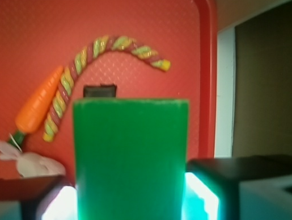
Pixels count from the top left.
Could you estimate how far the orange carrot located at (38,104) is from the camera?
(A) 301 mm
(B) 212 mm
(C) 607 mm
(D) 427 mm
B
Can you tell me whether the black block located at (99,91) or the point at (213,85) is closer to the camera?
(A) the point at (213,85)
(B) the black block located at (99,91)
B
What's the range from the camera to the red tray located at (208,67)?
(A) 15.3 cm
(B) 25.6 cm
B
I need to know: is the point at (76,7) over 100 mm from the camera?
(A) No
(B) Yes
B
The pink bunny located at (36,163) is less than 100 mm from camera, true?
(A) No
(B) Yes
A
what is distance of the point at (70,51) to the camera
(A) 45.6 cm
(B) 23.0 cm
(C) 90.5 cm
B
